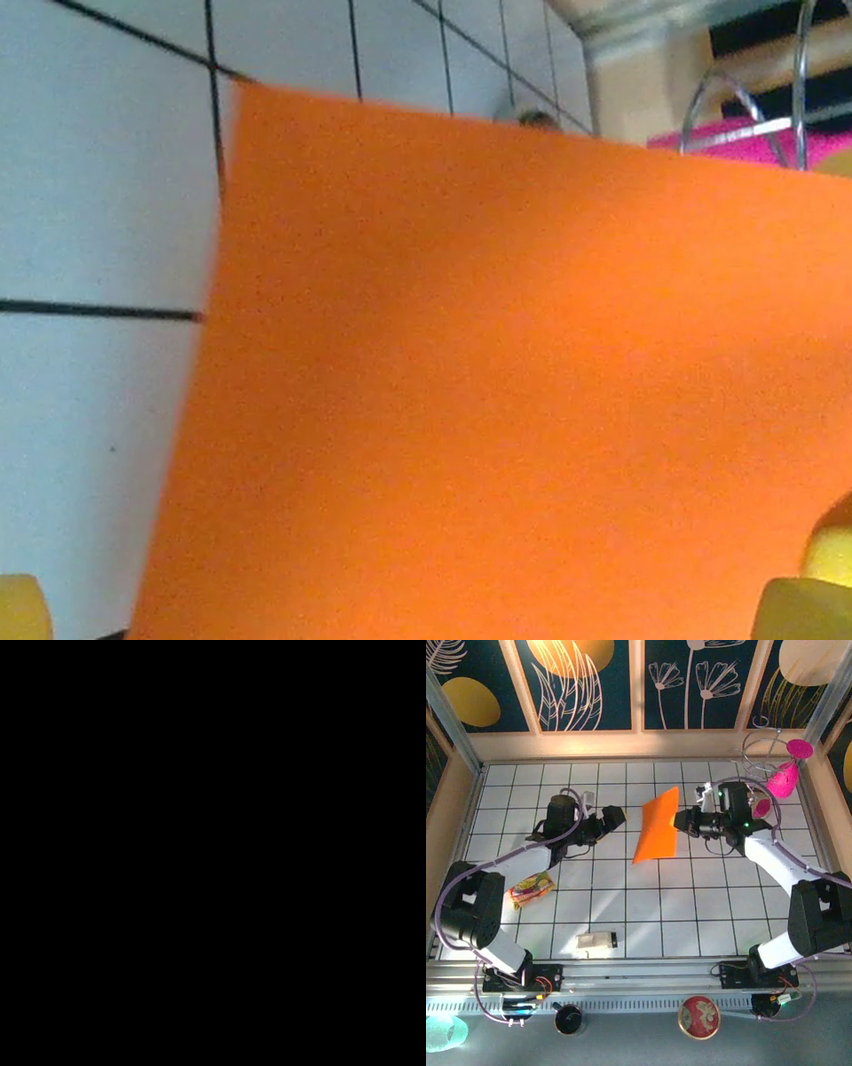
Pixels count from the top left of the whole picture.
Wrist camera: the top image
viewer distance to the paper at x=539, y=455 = 19.6 cm
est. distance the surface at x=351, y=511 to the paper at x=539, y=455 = 5.3 cm
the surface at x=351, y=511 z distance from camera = 19.5 cm
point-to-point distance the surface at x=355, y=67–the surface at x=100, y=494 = 24.7 cm
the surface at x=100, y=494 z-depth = 21.1 cm
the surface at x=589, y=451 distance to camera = 19.6 cm
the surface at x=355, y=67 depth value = 36.8 cm
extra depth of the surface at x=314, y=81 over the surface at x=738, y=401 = 14.0 cm
